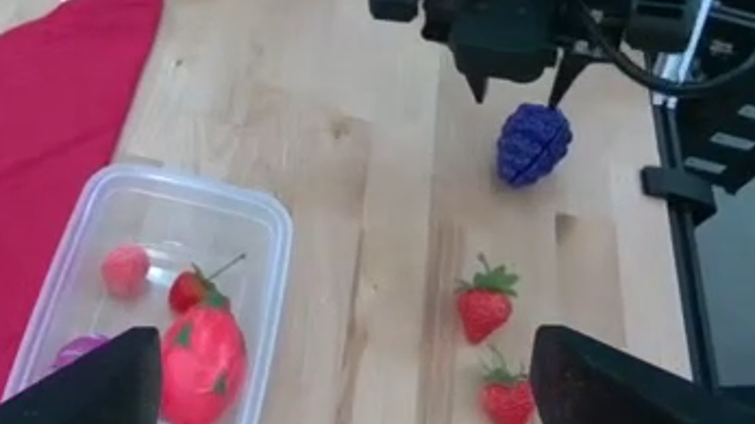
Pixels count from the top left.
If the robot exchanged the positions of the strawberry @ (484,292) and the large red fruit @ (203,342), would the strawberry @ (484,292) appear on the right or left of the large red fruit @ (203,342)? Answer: Left.
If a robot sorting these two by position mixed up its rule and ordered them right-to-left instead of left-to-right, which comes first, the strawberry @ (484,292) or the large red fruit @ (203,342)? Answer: The strawberry.
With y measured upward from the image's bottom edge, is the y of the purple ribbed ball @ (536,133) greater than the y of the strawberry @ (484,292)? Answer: Yes.
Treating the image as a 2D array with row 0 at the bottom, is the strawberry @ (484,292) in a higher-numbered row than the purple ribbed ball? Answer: No.
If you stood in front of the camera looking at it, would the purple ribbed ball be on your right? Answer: No.
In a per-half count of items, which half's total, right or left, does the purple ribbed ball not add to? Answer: Left.
